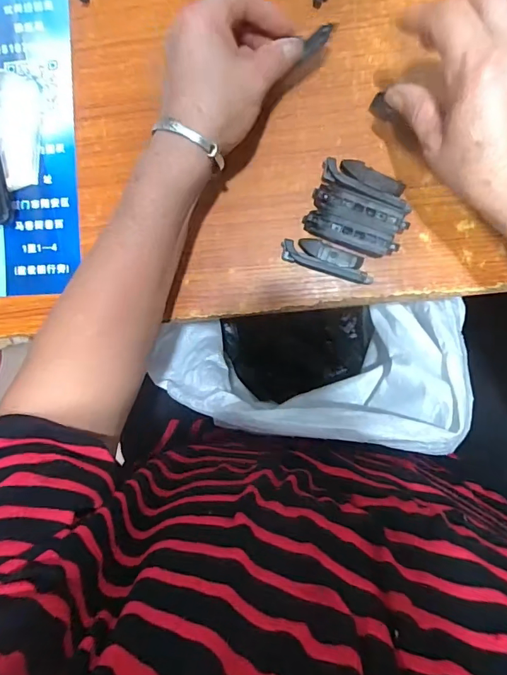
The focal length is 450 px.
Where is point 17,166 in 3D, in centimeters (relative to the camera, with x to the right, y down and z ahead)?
(-20.2, -14.7, 38.1)

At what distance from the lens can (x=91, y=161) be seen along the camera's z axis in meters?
0.384

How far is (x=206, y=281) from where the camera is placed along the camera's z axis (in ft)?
1.239

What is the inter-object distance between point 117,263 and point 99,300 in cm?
2.7

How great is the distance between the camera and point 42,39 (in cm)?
38.7

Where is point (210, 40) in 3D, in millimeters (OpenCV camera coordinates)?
(-27, -185, 278)

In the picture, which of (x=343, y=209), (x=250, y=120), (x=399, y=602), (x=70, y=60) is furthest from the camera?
(x=70, y=60)

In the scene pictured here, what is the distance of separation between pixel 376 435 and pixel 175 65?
0.295 m

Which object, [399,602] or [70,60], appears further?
[70,60]

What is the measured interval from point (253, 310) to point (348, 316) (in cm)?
21.1

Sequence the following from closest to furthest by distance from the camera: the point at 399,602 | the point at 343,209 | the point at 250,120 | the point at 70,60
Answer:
the point at 399,602
the point at 250,120
the point at 343,209
the point at 70,60

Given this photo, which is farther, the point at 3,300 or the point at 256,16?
the point at 3,300

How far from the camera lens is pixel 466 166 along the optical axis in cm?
25.8

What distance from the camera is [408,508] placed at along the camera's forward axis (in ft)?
0.927

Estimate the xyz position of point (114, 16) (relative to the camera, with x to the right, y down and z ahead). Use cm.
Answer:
(-11.9, -27.4, 38.0)

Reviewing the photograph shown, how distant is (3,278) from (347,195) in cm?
30.6

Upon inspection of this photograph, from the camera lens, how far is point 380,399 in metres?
0.408

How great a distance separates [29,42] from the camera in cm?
38.9

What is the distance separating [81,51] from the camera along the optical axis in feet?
1.258

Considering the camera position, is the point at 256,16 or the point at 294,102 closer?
the point at 256,16

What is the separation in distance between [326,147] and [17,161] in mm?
263

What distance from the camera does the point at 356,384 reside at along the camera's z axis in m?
0.438

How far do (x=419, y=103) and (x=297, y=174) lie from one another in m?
0.107
